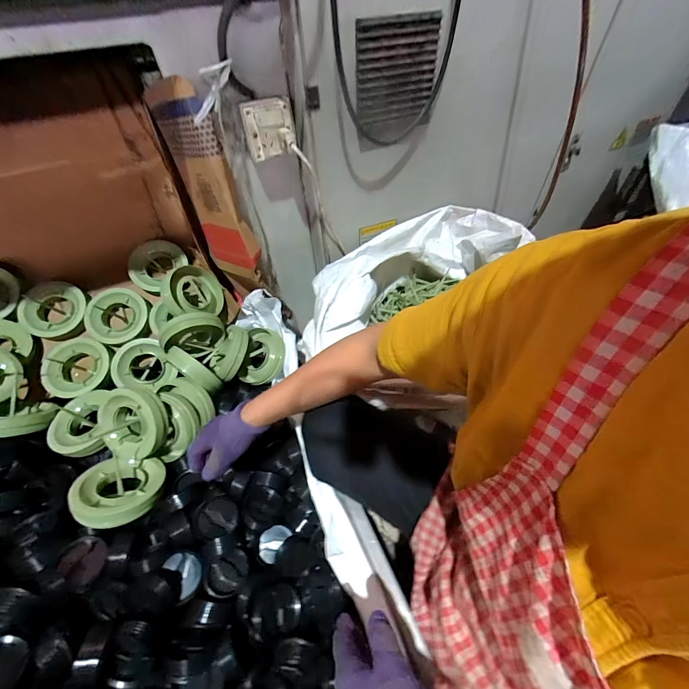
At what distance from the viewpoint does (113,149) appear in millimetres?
772

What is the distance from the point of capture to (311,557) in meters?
0.53

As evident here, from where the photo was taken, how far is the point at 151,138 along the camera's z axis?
0.80 metres

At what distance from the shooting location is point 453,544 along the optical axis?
0.38m

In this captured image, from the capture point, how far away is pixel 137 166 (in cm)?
77.6

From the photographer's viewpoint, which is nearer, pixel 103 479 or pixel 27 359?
pixel 103 479

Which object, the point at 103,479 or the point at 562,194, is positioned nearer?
the point at 103,479

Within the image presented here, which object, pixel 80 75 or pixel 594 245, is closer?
pixel 594 245

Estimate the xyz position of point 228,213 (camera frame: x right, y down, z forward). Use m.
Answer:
(-0.213, -0.241, 0.561)

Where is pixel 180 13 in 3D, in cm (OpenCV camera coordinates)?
(-20.8, -41.8, 38.5)

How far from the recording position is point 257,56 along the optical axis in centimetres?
55.2

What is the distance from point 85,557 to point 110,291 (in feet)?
1.70

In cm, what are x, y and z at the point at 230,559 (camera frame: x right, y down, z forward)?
(-18.3, 34.8, 49.2)

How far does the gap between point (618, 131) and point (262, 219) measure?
96.4cm

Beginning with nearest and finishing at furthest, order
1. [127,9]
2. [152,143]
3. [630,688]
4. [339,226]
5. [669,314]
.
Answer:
[669,314] < [630,688] < [127,9] < [339,226] < [152,143]

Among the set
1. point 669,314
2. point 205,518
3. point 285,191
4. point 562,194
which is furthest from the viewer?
point 562,194

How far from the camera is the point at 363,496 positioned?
442 millimetres

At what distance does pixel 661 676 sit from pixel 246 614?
1.622ft

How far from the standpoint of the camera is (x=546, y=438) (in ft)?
0.67

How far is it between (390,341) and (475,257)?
530 mm

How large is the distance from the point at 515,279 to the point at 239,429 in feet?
1.20

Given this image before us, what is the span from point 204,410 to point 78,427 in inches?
10.20

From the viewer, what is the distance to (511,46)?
62.7cm
